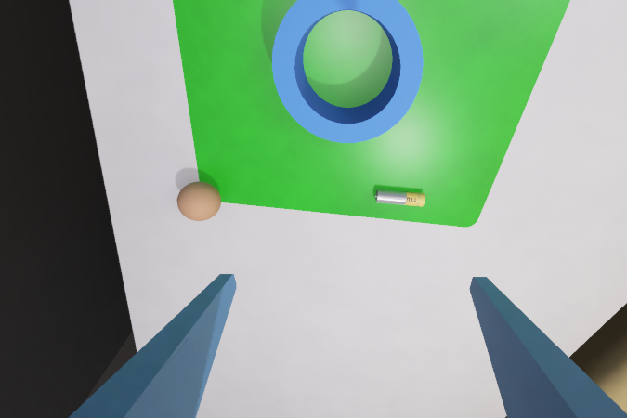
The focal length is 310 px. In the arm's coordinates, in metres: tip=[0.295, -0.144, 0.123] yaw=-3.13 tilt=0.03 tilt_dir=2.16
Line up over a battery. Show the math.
Battery: pixel (399, 198)
Where the gripper would land: (350, 132)
Gap right in the image ≈ 0.052 m
Gap up in the image ≈ -0.082 m
Image right, in the arm's axes = (cos(yaw), sin(yaw)) = (cos(-3.13), sin(-3.13)) = (-1.000, -0.012)
Image up, in the arm's axes = (-sin(yaw), cos(yaw)) = (0.012, -1.000)
Move = gap right × image right + gap up × image up = 0.052 × (-1.000, -0.012) + (-0.082) × (0.012, -1.000) = (-0.053, 0.081) m
New position = tip + move = (0.295, -0.144) + (-0.053, 0.081) = (0.242, -0.063) m
Distance to move = √((-0.053)² + 0.081²) = 0.097 m
Lined up to begin with (within 0.02 m)? 0.097 ≥ 0.02, so no
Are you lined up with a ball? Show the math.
Ball: pixel (199, 201)
Where the gripper would land: (350, 132)
Gap right in the image ≈ -0.143 m
Gap up in the image ≈ -0.072 m
Image right, in the arm's axes = (cos(yaw), sin(yaw)) = (cos(-3.13), sin(-3.13)) = (-1.000, -0.012)
Image up, in the arm's axes = (-sin(yaw), cos(yaw)) = (0.012, -1.000)
Move = gap right × image right + gap up × image up = -0.143 × (-1.000, -0.012) + (-0.072) × (0.012, -1.000) = (0.142, 0.074) m
New position = tip + move = (0.295, -0.144) + (0.142, 0.074) = (0.437, -0.070) m
Distance to move = √(0.142² + 0.074²) = 0.160 m
Lined up (within 0.02 m)? 0.160 ≥ 0.02, so no
